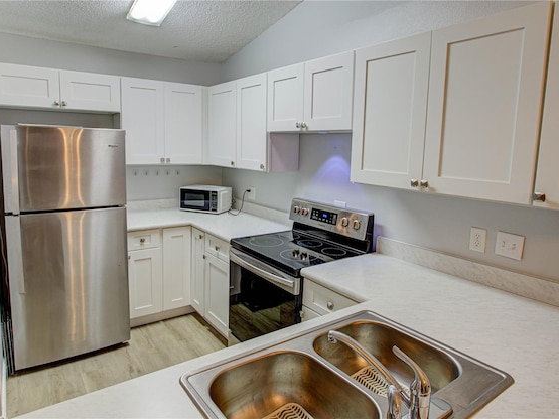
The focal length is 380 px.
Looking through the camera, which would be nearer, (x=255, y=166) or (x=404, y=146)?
(x=404, y=146)

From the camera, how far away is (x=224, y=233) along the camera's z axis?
9.33 ft

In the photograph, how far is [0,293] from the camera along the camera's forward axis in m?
2.76

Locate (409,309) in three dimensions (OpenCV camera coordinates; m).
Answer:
(0.53, 0.41, 1.55)

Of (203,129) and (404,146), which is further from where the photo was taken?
(203,129)

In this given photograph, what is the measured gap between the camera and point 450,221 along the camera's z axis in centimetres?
200

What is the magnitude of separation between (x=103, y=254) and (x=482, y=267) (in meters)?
2.45

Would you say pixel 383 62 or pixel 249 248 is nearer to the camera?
pixel 383 62

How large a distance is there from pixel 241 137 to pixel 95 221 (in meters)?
1.27

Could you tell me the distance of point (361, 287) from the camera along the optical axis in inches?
69.9

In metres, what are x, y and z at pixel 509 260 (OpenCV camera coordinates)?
(1.08, 0.24, 1.77)

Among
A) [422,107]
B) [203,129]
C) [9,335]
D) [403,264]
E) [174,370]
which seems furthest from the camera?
[203,129]

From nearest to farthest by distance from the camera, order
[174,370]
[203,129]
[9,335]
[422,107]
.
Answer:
[174,370] < [422,107] < [9,335] < [203,129]

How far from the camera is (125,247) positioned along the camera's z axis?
2859 mm

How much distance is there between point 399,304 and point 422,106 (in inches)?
34.9

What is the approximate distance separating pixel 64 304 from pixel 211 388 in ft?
6.95

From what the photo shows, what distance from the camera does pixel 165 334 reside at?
3141mm

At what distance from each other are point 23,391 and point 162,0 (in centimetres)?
274

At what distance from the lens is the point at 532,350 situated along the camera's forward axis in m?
1.25

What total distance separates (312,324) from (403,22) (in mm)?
1773

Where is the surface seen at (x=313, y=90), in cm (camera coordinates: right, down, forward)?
(21, -73, 232)

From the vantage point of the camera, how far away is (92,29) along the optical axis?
3.03 meters

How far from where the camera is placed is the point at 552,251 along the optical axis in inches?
64.1
